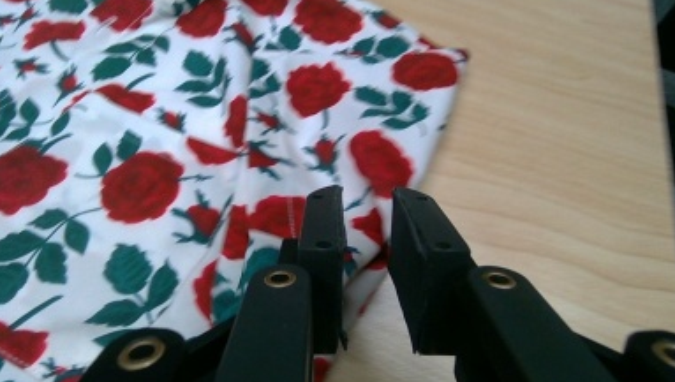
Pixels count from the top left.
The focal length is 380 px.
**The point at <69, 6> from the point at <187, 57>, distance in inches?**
3.3 inches

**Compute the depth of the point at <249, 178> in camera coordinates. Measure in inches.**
6.4 inches

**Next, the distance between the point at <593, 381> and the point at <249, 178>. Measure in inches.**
5.4 inches

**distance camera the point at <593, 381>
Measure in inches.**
1.9 inches

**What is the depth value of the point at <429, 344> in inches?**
3.1 inches

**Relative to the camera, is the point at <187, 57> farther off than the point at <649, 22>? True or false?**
false

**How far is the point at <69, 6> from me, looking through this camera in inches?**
8.5 inches

